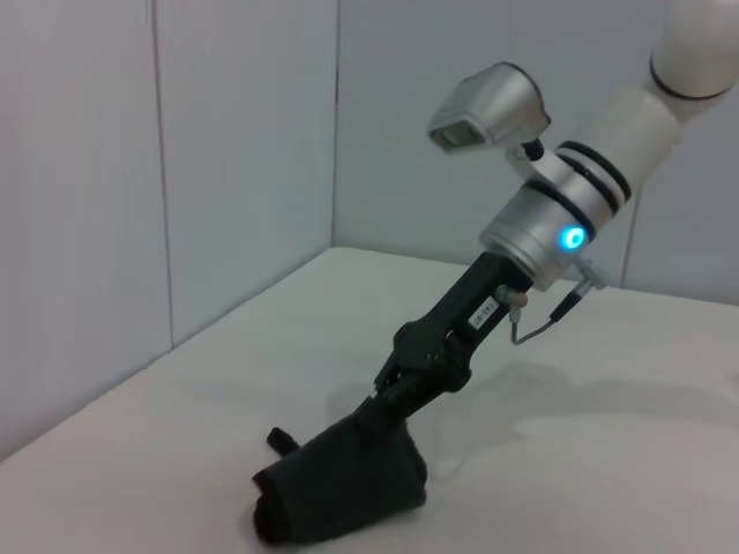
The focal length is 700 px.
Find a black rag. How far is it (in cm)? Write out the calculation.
Location: (358, 476)
Edge pixels: (262, 494), (419, 455)
Apparent size = sqrt((419 - 262)**2 + (494 - 455)**2) = 162 px
Physical size ~ 10.3 cm
Distance from the camera = focal length * physical size / apparent size = 700 * 10.3 / 162 = 44.5 cm
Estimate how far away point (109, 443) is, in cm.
52.1
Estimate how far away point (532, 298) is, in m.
0.842
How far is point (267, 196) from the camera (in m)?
0.797
